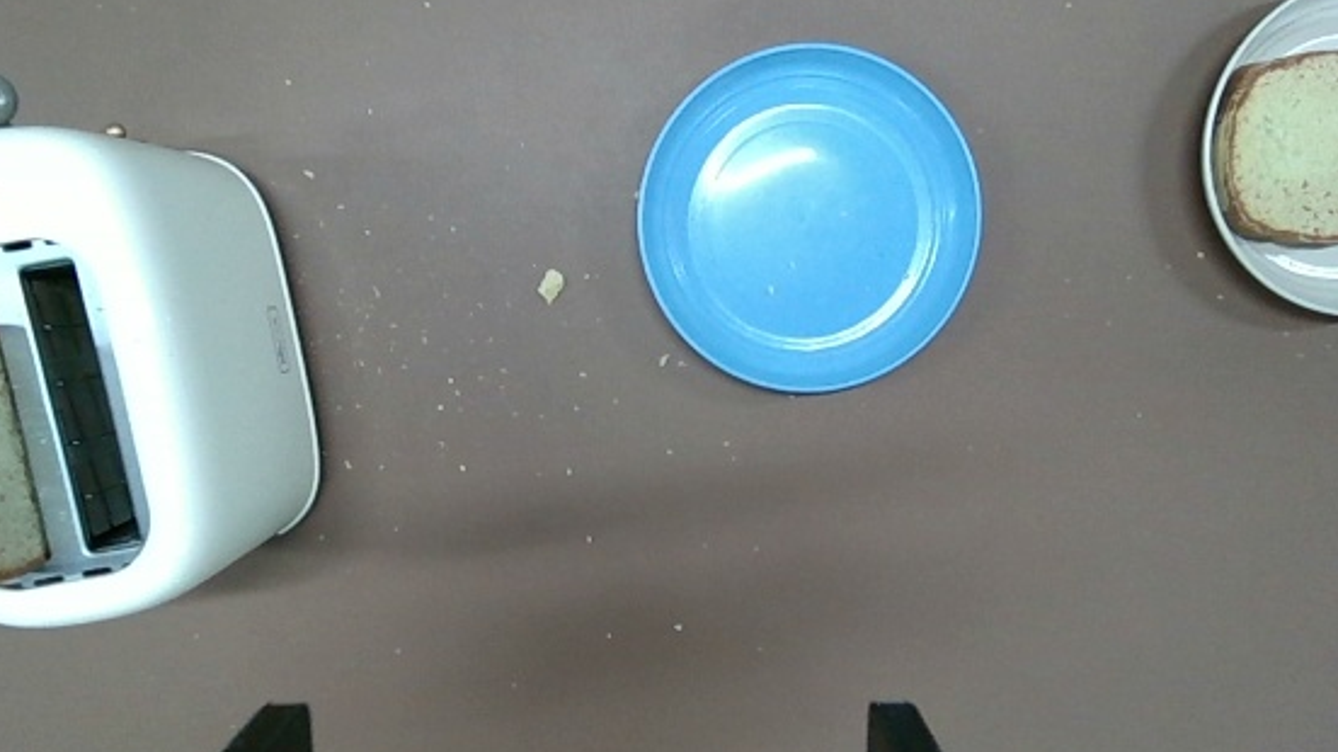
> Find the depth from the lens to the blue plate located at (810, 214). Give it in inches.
approx. 21.8 in
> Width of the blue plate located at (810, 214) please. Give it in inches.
approx. 7.8 in
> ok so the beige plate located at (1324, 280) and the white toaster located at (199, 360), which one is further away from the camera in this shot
the beige plate
